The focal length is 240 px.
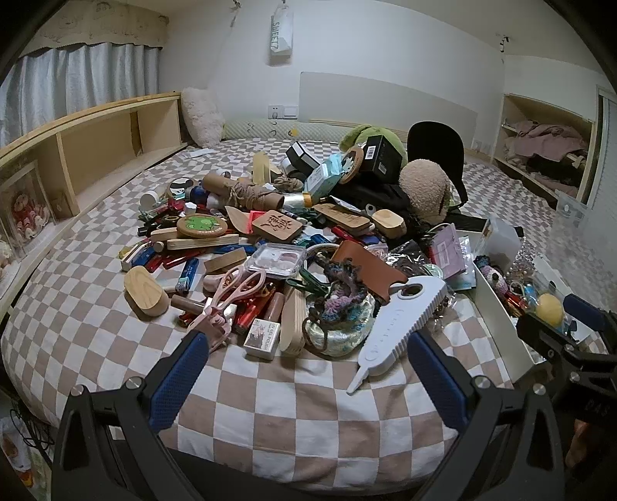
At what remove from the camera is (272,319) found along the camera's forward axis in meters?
0.268

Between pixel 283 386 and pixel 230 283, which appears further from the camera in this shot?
pixel 230 283

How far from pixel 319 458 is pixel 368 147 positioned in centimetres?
56.3

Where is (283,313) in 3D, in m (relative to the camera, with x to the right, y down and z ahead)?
(-0.027, 0.059, 0.277)

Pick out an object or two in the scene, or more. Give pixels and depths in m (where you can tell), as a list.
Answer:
- wooden headboard shelf (100,143)
- checkered bed (293,409): 0.195 m
- clothes closet (547,150)

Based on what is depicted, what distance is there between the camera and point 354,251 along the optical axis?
1.072ft

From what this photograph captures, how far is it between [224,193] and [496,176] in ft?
4.740

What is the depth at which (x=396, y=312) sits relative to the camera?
10.49 inches

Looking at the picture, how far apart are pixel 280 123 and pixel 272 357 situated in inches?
48.73

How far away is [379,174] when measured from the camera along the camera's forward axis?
477 mm

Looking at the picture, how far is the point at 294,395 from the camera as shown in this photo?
8.06 inches

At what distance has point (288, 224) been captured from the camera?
0.423 metres

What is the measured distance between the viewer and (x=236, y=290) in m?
0.266

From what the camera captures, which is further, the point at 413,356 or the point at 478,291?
the point at 478,291

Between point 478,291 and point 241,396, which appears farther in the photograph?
point 478,291

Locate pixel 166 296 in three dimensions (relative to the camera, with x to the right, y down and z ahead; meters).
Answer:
(-0.191, 0.044, 0.283)

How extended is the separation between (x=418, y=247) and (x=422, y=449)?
0.297 m

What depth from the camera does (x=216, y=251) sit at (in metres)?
0.402
